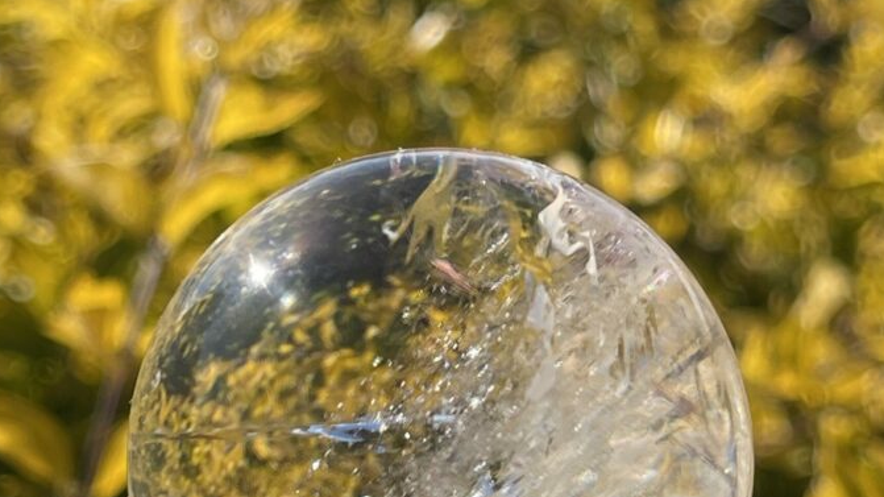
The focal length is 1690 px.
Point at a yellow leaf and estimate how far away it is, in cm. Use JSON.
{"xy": [225, 191], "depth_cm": 38.5}
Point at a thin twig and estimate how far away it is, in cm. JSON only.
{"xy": [148, 284], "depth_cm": 37.7}
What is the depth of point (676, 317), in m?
0.300
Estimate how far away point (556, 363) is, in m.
0.292
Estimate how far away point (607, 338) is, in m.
0.295
